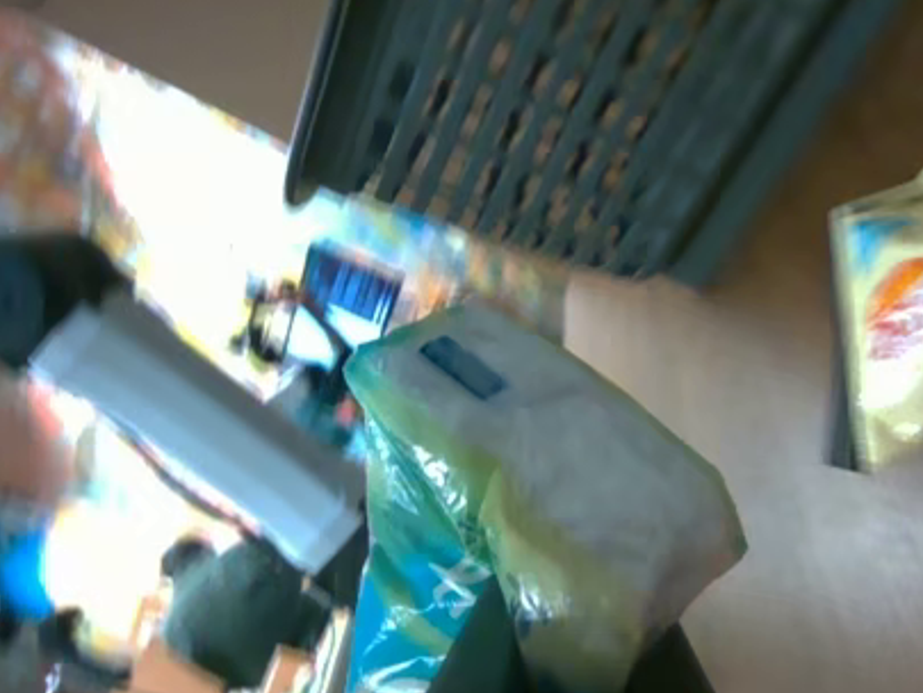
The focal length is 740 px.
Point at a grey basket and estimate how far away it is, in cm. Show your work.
Pixel: (570, 85)
Edge pixels: (304, 108), (821, 108)
Size in pixels = 821 - 304 = 517 px
Real size ~ 30.8 cm
Depth = focal length * real size / size in pixels = 740 * 30.8 / 517 = 44.1 cm
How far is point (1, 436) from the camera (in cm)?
288.1
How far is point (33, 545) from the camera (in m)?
2.936
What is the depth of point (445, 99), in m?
0.437
